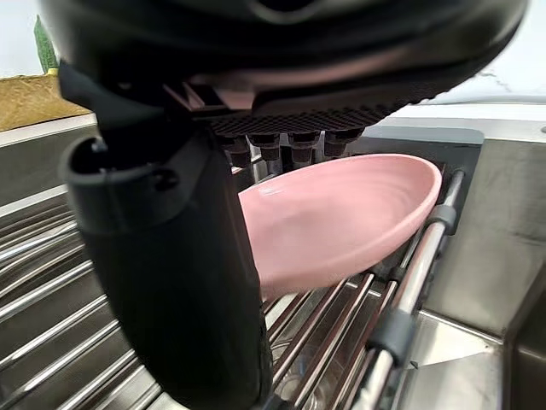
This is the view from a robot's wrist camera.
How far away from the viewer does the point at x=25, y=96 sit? 60.7 cm
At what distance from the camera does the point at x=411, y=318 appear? 10.5 cm
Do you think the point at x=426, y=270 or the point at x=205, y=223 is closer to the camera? The point at x=205, y=223
